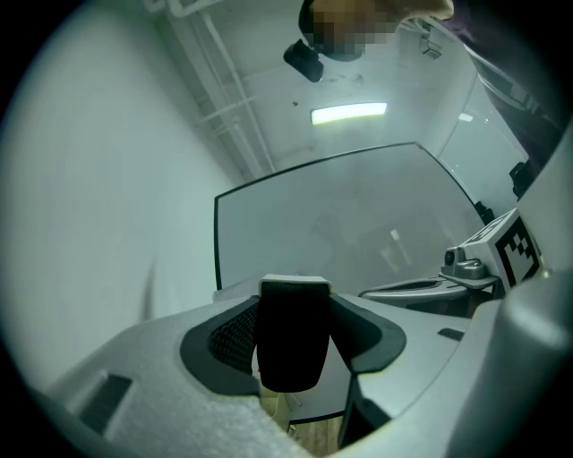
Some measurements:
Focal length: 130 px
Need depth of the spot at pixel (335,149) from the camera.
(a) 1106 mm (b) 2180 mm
b
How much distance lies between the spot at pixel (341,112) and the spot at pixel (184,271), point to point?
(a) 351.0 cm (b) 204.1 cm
b
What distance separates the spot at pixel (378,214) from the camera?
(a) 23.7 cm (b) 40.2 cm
b
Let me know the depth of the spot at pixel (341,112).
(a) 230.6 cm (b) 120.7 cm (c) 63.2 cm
b
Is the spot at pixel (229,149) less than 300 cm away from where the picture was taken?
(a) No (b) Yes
b
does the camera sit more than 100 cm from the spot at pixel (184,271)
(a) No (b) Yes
a
